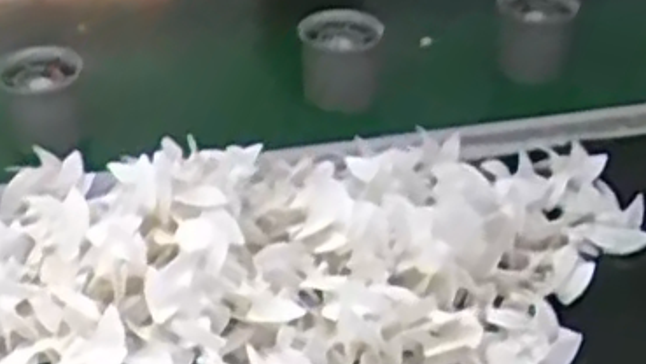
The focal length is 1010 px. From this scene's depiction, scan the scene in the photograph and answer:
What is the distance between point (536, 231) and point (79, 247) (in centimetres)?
24.0

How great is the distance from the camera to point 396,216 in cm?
49.8

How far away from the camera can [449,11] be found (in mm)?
900

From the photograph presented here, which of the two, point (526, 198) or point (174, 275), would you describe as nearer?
point (174, 275)

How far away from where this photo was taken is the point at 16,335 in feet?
1.511

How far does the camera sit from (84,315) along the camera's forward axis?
0.447 m

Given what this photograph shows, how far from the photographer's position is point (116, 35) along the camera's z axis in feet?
2.970

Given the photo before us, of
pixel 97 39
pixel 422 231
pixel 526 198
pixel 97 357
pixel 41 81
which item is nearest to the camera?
pixel 97 357

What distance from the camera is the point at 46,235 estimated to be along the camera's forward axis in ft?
1.605

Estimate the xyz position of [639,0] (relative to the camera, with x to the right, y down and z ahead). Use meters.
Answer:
(0.242, -0.139, 0.782)

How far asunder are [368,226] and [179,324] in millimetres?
104

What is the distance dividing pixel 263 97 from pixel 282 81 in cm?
2.5

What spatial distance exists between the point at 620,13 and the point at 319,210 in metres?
0.383

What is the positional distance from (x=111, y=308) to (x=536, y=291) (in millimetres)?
215

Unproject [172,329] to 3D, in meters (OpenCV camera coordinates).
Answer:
(-0.070, 0.069, 0.464)

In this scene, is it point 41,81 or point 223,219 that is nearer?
point 223,219

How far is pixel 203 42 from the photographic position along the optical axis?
3.040 feet

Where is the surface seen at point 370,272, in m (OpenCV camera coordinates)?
(0.022, 0.042, 0.467)

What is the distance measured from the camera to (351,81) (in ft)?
2.256

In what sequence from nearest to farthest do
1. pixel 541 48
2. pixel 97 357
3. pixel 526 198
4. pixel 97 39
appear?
pixel 97 357 → pixel 526 198 → pixel 541 48 → pixel 97 39

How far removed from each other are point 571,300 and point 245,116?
21.00 inches

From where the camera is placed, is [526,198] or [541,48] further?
[541,48]

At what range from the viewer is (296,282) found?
1.602ft
